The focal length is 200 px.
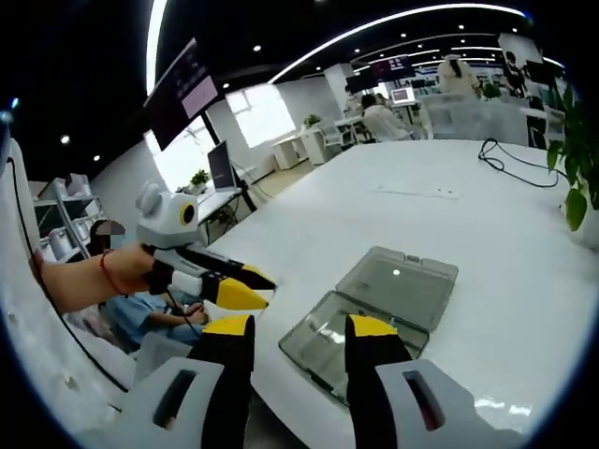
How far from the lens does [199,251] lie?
236 mm

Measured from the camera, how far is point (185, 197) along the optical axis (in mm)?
202

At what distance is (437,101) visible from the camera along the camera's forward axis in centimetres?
101.3

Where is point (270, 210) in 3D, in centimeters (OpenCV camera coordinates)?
(-12.2, -7.1, 78.4)

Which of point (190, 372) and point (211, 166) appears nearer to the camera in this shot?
point (190, 372)

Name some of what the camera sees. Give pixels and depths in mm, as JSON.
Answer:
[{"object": "box", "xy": [323, 343], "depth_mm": 251}]

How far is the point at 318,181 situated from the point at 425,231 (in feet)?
1.88

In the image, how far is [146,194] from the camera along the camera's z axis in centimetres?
16.7

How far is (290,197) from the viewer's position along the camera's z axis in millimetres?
816

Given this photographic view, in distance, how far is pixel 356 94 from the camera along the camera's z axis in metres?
3.15

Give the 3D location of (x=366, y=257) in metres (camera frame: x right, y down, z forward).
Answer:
(0.112, 0.049, 0.323)

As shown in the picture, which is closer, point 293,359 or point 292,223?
point 293,359

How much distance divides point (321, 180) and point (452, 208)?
1.916 ft

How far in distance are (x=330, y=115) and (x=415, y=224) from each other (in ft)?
21.48

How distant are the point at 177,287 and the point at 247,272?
0.308 ft

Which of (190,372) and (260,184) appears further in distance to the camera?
(260,184)

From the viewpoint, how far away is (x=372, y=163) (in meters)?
0.79

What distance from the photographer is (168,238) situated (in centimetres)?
18.4
